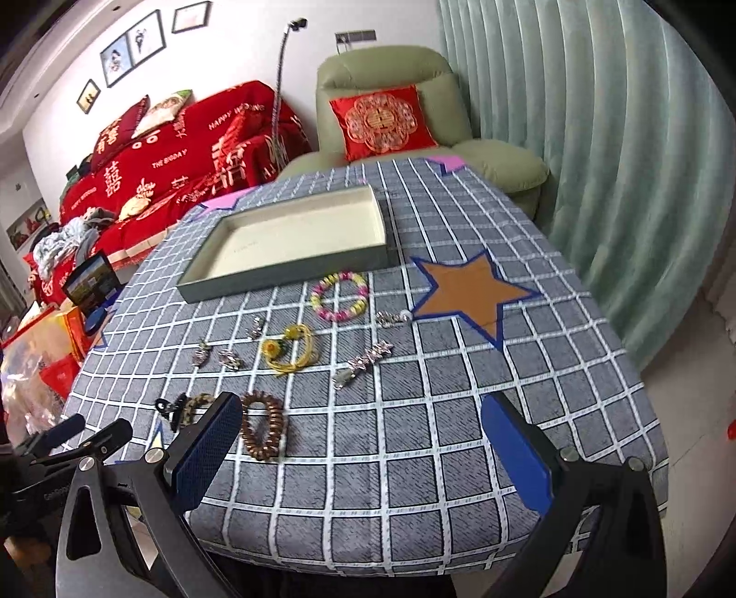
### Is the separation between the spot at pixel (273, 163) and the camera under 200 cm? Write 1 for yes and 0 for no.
1

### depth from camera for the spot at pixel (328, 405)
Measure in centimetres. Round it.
The range from the camera to the spot at pixel (328, 405) is 22 cm.

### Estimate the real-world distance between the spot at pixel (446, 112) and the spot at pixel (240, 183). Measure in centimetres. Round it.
The spot at pixel (240, 183) lies at a distance from the spot at pixel (446, 112) of about 102 cm.

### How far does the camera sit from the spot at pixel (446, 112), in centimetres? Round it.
The spot at pixel (446, 112) sits 108 cm from the camera.

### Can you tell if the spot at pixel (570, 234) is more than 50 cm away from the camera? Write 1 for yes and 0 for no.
1

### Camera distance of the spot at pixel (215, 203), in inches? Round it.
The z-distance from the camera to the spot at pixel (215, 203) is 26 in.

